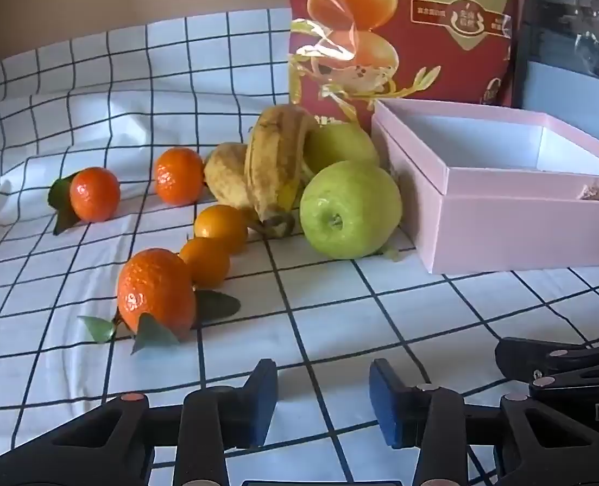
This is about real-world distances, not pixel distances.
Q: Point (343, 256) is how far from point (166, 164)? Tell me briefly.
A: It's about 169 millimeters.
Q: How far away from the viewer does point (343, 256) sit? Tell me briefly.
A: It's 229 millimeters away.
Q: Depth-wise, point (166, 164) or point (258, 192): which comes first? Tell me briefly.
A: Pretty sure it's point (258, 192).
Q: Which one is farther, camera-wise: point (553, 118) or point (580, 222)? Tell me briefly.
A: It would be point (553, 118).
Q: Estimate depth: point (428, 403). Tell me briefly.
A: Maybe 87 millimeters.
